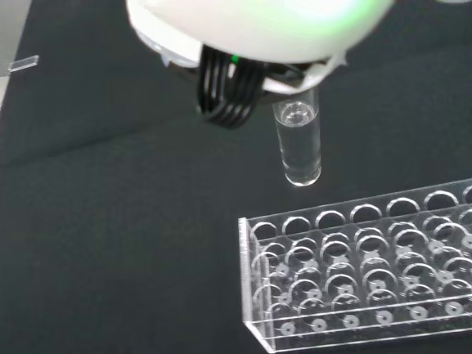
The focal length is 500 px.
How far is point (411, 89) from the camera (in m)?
0.474
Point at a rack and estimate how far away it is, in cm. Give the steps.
Pixel: (363, 272)
Edge pixels: (352, 200), (368, 341)
Apparent size = sqrt((368 - 352)**2 + (341 - 200)**2) = 142 px
True size ~ 11.7 cm
Depth = focal length * true size / apparent size = 500 * 11.7 / 142 = 41.2 cm
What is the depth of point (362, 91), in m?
0.492
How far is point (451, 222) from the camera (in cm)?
39.3
